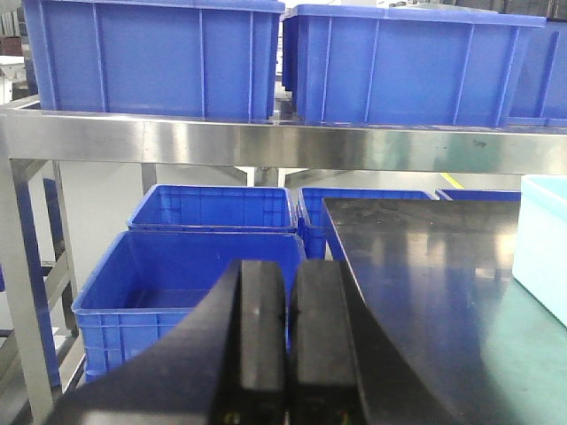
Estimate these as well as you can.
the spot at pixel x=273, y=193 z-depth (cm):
127.5
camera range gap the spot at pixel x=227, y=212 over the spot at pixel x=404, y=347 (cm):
97.1
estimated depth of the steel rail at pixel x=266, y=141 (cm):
58.0
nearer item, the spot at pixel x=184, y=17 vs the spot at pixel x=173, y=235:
spot at pixel x=184, y=17
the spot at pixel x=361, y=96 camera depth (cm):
63.3
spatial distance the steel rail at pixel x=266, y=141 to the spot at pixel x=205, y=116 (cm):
9.6
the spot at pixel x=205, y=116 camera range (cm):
60.6
